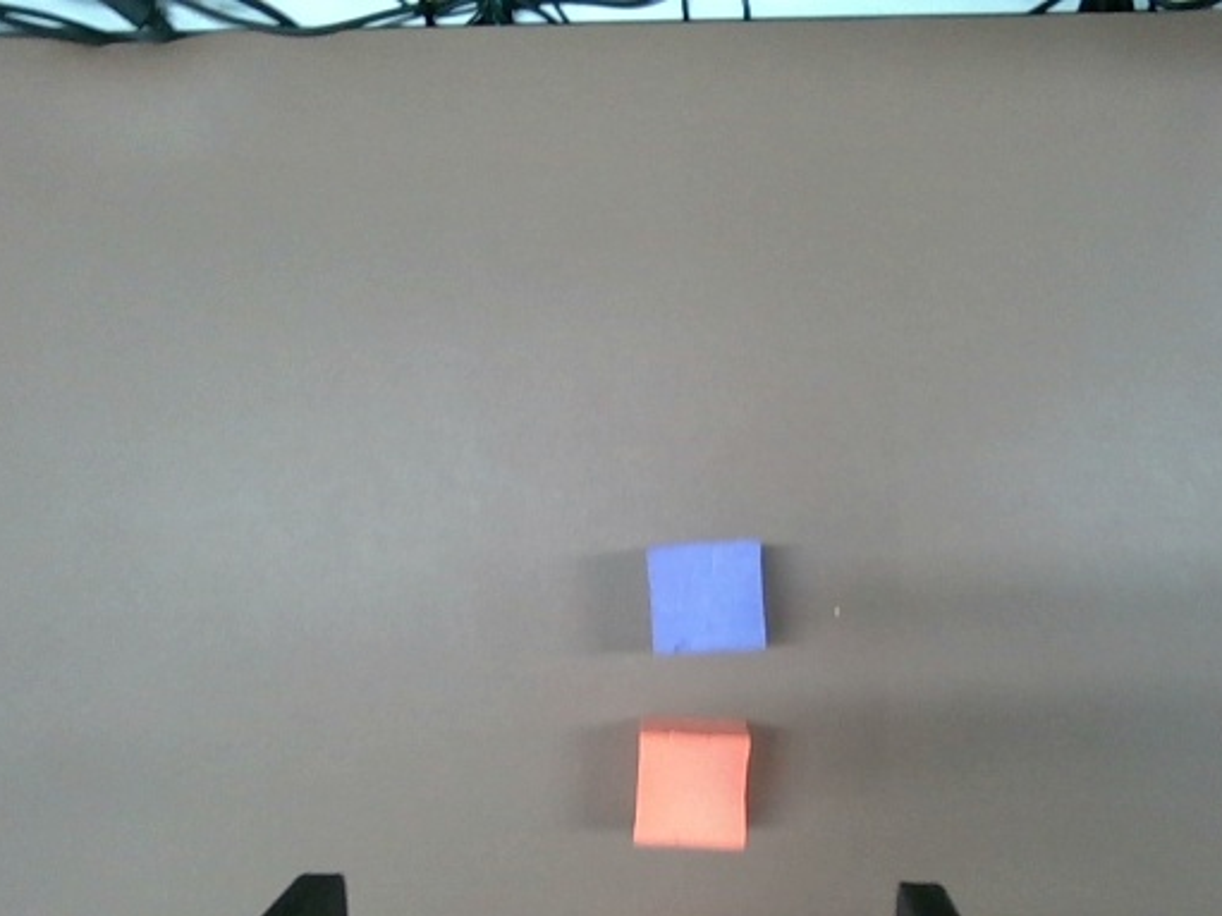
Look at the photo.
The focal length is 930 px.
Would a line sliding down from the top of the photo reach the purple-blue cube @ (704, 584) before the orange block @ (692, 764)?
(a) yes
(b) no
a
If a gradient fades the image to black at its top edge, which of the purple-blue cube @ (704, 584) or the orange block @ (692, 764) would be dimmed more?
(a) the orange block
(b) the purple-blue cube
b
